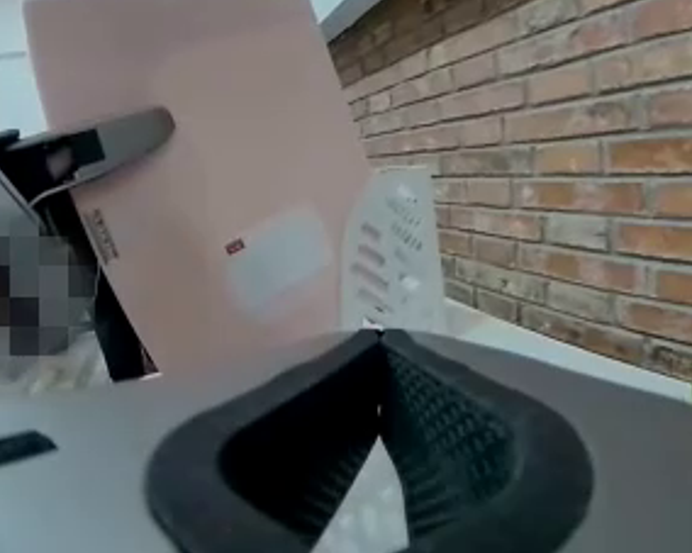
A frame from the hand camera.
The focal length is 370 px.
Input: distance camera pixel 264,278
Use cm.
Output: Somewhere near 28.9 cm.
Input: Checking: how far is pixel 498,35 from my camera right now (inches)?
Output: Around 19.5 in.
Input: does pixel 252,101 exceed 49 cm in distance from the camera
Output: No
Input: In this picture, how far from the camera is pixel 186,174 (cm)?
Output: Somewhere near 24.2 cm.
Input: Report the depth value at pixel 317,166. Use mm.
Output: It's about 297 mm away.
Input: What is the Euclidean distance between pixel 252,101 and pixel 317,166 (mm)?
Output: Somewhere around 76 mm.
